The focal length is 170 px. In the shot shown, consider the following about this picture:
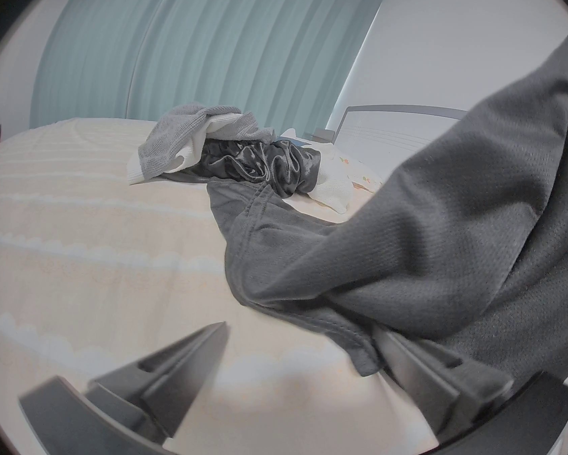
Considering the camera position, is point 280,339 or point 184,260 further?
point 184,260

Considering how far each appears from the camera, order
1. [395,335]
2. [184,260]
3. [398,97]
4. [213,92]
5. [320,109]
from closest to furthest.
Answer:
[395,335], [184,260], [398,97], [213,92], [320,109]

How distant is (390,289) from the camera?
6.8 centimetres

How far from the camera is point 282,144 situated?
0.969ft

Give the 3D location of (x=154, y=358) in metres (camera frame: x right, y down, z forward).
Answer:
(-0.052, 0.049, 0.048)

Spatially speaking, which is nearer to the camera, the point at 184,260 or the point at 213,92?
the point at 184,260

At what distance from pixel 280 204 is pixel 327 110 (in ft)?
5.212

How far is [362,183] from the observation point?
66.6 cm

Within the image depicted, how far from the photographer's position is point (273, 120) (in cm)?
137.6

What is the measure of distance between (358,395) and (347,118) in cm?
136.1

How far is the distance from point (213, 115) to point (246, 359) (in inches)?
11.60

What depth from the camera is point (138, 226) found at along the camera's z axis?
134mm

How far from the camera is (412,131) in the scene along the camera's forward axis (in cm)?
56.1

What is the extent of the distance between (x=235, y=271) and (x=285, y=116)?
5.250 feet

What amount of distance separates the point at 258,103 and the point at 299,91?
357 mm

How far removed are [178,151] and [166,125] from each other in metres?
0.072

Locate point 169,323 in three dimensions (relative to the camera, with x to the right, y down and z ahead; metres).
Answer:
(-0.066, 0.053, 0.081)

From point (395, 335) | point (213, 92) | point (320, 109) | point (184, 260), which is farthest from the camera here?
point (320, 109)

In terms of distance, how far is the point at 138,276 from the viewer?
0.097 meters

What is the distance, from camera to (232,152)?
288mm

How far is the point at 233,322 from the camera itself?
96mm

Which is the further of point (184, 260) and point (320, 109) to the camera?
point (320, 109)

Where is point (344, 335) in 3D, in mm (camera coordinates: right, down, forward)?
(38, 68, 95)
